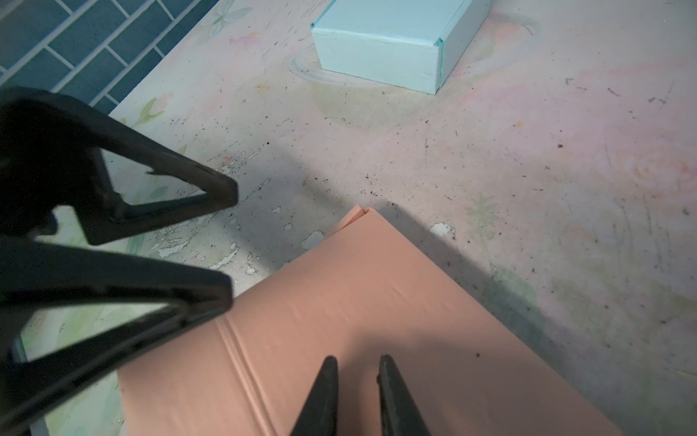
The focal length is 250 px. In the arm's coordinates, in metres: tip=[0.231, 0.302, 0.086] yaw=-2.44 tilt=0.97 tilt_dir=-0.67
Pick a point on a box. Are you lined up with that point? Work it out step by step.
Box: pixel (400, 43)
Where the gripper would land if lowered straight down: (357, 368)
Gap right in the image ~ 0.038 m
Gap up in the image ~ 0.237 m
Image right, in the arm's axes = (cos(yaw), sin(yaw)) = (cos(-2.44), sin(-2.44)) = (-0.764, -0.645)
Image up, in the arm's axes = (-sin(yaw), cos(yaw)) = (0.645, -0.764)
Move = gap right * image right + gap up * image up = 0.038 * (-0.764, -0.645) + 0.237 * (0.645, -0.764) = (0.124, -0.206) m
Target = tip + move = (0.231, 0.302) + (0.124, -0.206) = (0.355, 0.096) m
Length of the move = sqrt(0.124**2 + (-0.206)**2) = 0.240 m
Lined up (within 0.02 m)? 0.240 >= 0.02, so no
